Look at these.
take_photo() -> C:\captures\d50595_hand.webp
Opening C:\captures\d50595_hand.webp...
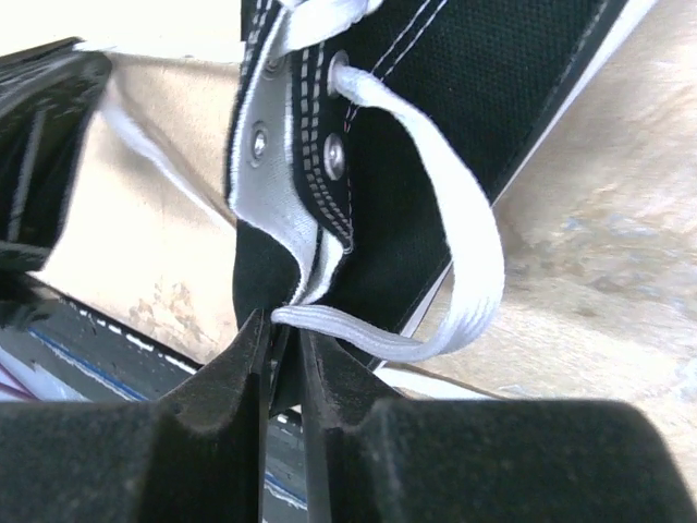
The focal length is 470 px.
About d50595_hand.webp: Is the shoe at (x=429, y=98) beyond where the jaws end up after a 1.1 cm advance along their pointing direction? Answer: Yep.
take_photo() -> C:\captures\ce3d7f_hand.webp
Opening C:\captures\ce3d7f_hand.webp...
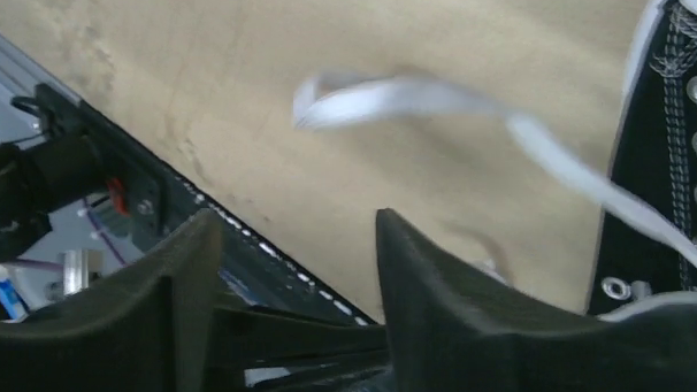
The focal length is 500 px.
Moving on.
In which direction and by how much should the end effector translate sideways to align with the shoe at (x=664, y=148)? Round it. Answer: 12 cm to the right to line up with the shoe at (x=664, y=148).
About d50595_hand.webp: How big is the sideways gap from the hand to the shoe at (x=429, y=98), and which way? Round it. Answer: Something like 4 cm to the right.
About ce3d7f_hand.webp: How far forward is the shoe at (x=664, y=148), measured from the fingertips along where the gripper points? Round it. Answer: 2 cm along the approach axis.
